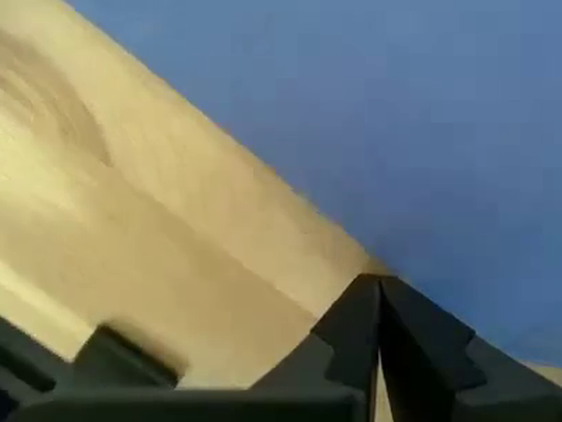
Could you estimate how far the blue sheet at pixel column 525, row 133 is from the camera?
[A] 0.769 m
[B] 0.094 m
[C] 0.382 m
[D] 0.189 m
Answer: [B]
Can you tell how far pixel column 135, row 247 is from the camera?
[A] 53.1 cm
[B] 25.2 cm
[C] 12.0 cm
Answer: [C]
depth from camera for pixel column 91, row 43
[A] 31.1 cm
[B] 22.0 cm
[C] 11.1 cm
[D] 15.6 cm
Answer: [C]
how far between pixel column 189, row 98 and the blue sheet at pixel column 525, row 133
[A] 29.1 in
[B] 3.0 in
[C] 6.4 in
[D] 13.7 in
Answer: [B]
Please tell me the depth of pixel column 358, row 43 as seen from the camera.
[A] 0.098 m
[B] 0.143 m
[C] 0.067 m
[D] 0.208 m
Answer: [A]
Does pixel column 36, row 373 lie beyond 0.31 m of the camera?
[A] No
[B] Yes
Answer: [A]
